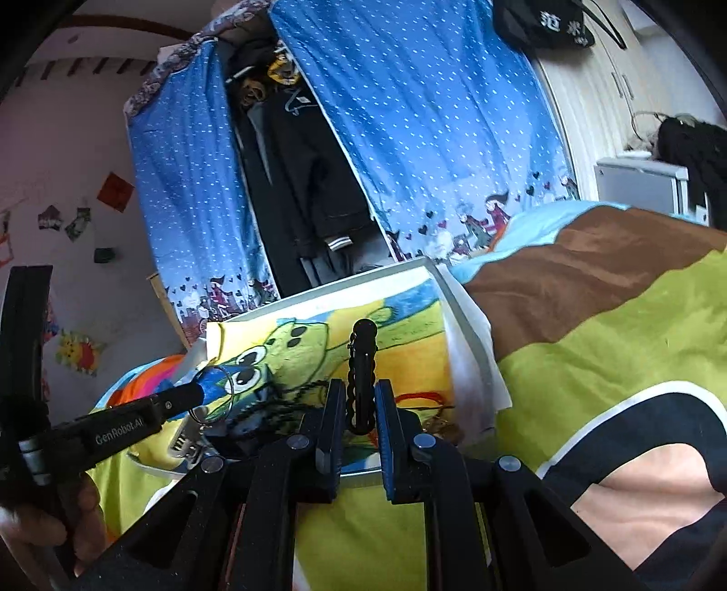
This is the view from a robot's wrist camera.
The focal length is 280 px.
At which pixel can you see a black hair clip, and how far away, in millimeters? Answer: (362, 364), 119 millimeters
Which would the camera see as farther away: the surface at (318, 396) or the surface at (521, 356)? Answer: the surface at (318, 396)
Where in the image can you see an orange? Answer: not in this picture
